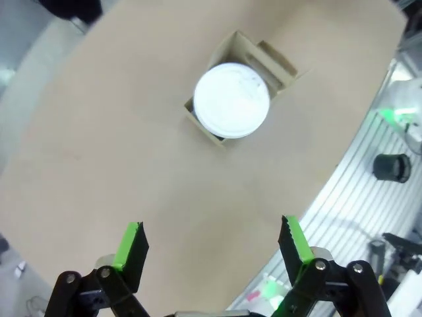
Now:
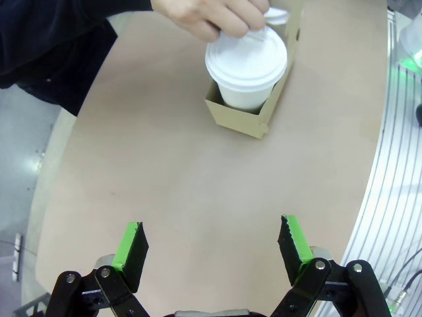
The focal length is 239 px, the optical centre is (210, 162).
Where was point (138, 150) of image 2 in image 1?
[110, 125]
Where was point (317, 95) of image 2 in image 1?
[287, 125]
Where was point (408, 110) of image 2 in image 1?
[367, 155]
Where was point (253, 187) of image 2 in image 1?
[204, 189]
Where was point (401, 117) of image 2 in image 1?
[358, 159]
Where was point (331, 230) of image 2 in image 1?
[259, 243]
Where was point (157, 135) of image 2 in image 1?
[131, 116]
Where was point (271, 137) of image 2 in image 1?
[233, 150]
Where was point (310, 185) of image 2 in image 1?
[252, 201]
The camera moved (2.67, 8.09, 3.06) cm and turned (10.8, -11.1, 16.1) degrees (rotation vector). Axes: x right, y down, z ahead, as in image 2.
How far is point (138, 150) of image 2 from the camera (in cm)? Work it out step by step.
Match in image 1: (110, 125)
Lens distortion: too large to triangulate
Estimated depth ≈ 43.9 cm
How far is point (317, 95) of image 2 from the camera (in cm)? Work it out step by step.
Match in image 1: (287, 125)
Lens distortion: too large to triangulate
Estimated depth ≈ 39.6 cm
